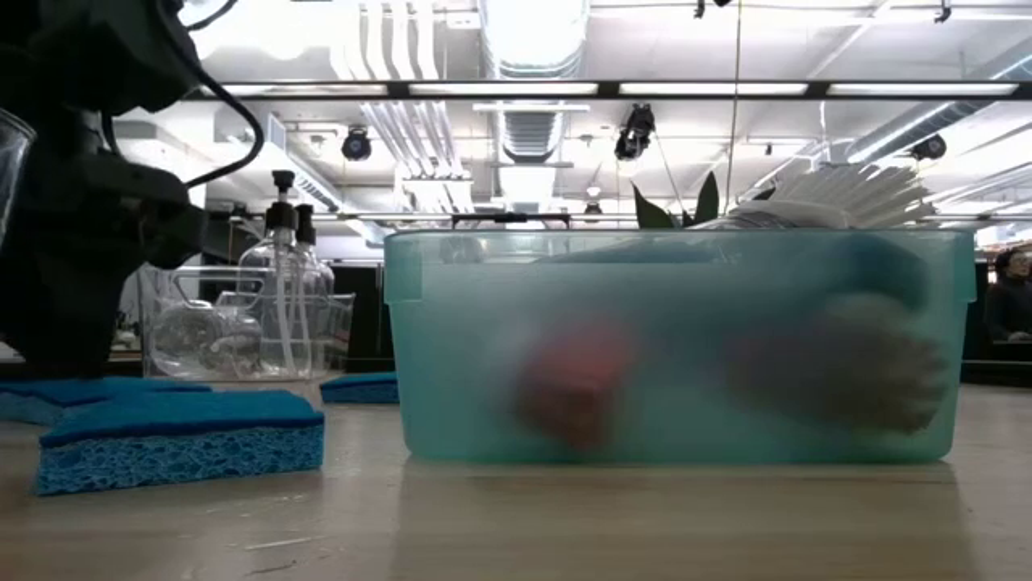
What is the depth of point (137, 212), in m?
0.330
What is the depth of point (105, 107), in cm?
31.2
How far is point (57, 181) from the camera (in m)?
0.251
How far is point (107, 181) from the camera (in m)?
0.256
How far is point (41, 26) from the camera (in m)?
0.292
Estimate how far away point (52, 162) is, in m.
0.300
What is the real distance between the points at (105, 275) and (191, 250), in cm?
7.3
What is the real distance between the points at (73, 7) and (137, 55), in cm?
4.0
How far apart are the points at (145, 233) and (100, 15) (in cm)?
13.2
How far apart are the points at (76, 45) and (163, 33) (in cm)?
4.3
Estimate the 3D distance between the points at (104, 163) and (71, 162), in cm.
1.2
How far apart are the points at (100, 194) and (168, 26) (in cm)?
12.7
